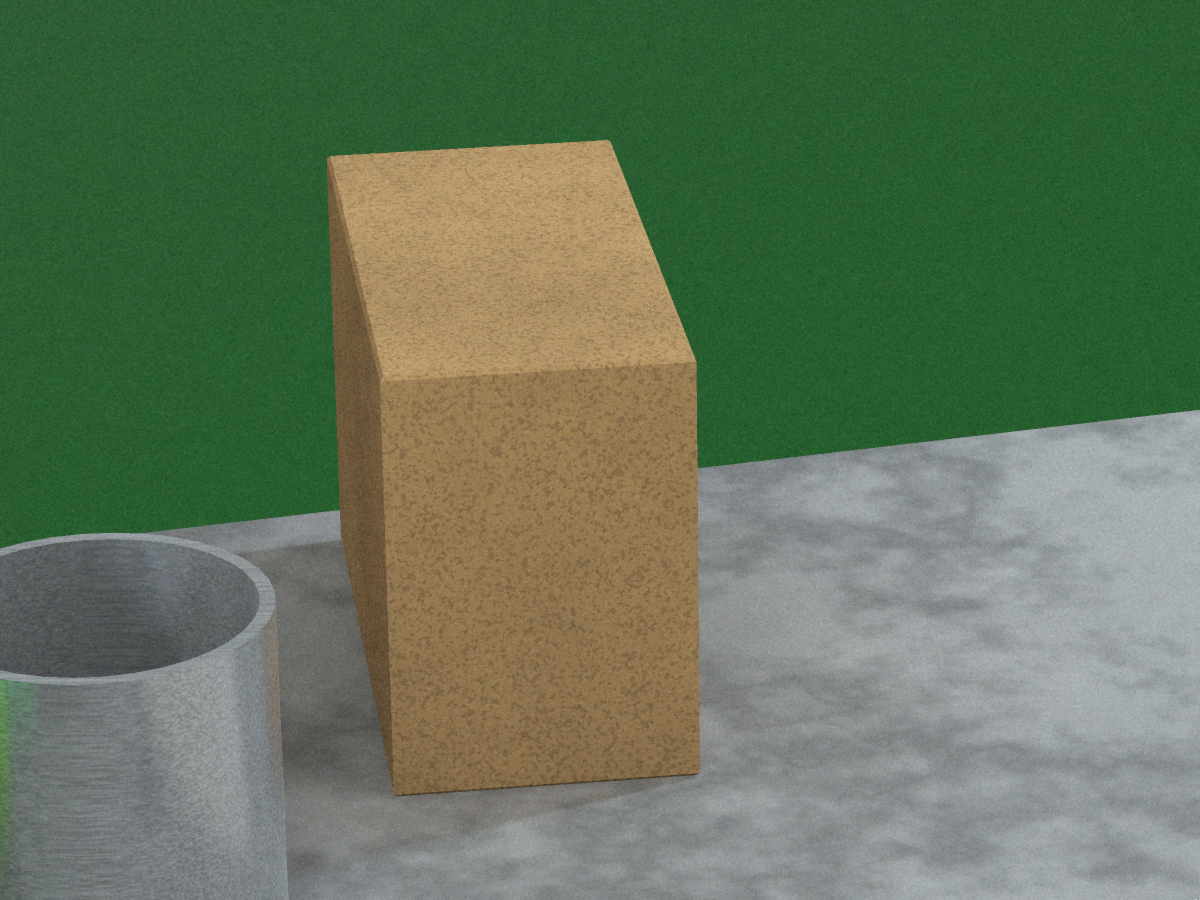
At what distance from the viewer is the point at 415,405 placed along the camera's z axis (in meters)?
1.04

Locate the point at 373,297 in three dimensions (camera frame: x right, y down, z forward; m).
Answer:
(-0.047, -0.031, 1.078)

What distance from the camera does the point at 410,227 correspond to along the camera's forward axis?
1.12m

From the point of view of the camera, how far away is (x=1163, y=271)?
3.16m

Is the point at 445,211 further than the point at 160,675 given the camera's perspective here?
Yes

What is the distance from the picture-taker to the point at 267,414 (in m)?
2.98

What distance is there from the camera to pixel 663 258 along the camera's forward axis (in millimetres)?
3198

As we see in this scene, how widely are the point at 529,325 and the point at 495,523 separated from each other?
0.04 m

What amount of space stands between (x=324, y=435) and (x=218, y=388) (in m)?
0.10

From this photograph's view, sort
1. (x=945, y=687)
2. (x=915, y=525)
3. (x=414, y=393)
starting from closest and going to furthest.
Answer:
(x=414, y=393) → (x=945, y=687) → (x=915, y=525)

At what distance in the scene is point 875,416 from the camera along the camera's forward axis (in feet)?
9.71

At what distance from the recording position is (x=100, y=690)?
0.95 metres

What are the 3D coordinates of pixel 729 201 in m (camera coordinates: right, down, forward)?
(0.081, -0.156, 3.289)

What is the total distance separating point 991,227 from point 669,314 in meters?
2.19

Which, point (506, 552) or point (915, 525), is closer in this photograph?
point (506, 552)

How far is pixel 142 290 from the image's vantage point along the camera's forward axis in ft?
10.37

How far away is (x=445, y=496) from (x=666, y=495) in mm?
45
